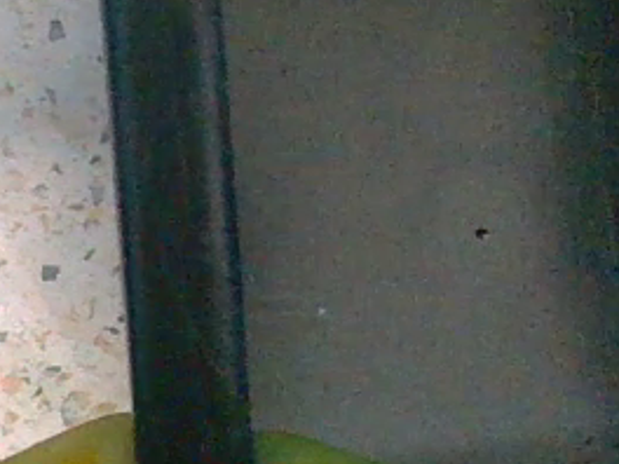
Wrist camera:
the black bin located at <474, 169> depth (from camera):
15 centimetres
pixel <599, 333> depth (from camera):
16 centimetres
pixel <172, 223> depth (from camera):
7 centimetres
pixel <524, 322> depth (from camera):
16 centimetres
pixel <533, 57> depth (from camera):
15 centimetres
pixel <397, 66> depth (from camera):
15 centimetres
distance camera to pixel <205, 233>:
7 centimetres
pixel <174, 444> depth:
8 centimetres
